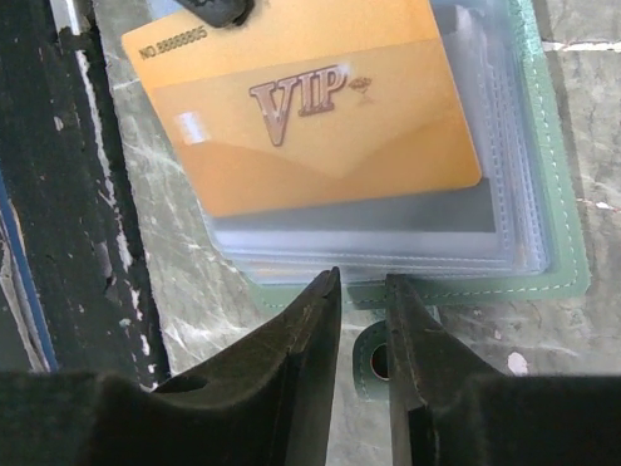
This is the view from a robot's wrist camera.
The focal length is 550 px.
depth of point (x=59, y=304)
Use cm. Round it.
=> The depth is 25 cm.
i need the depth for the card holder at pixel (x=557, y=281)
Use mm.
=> Close to 130 mm.
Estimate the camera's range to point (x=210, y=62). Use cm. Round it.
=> Somewhere near 13 cm.
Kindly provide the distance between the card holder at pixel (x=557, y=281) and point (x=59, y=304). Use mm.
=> It comes to 203 mm.
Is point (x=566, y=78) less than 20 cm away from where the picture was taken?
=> yes
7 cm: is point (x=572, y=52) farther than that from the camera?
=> yes
